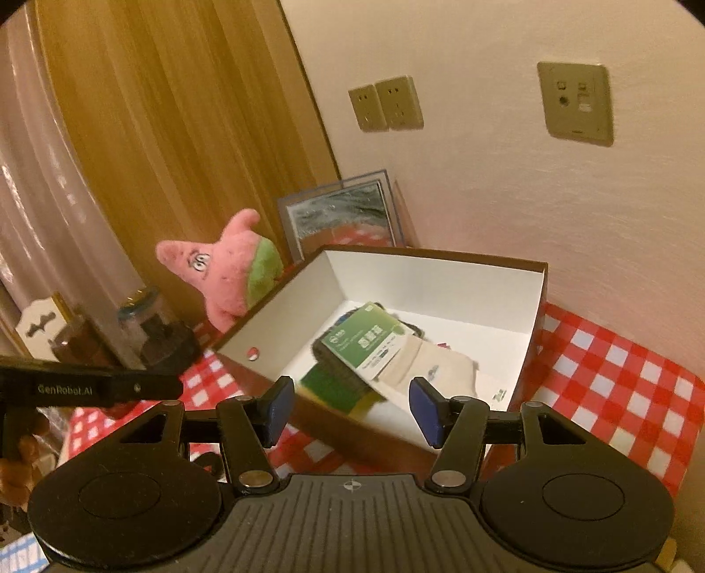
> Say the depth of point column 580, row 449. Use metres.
About 0.058 metres.
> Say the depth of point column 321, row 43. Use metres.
About 0.496 metres.
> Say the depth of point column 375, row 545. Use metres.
About 0.041 metres.
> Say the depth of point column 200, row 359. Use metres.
About 0.581 metres.
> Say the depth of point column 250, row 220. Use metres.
About 0.603 metres.
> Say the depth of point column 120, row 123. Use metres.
About 0.432 metres.
